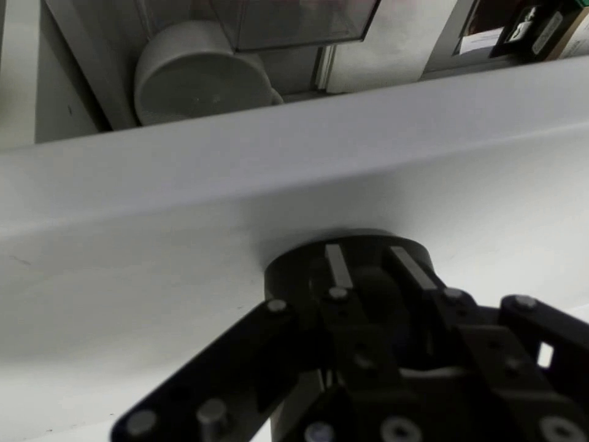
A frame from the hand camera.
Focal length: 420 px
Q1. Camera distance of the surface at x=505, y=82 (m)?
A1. Roughly 0.173m

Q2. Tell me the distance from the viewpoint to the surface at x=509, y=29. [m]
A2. Roughly 0.383m

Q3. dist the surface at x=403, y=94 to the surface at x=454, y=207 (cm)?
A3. Roughly 6.4cm

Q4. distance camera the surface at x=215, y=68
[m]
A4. Roughly 0.277m

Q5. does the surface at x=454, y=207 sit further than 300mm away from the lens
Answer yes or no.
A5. No

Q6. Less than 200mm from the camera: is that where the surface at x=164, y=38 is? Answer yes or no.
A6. No

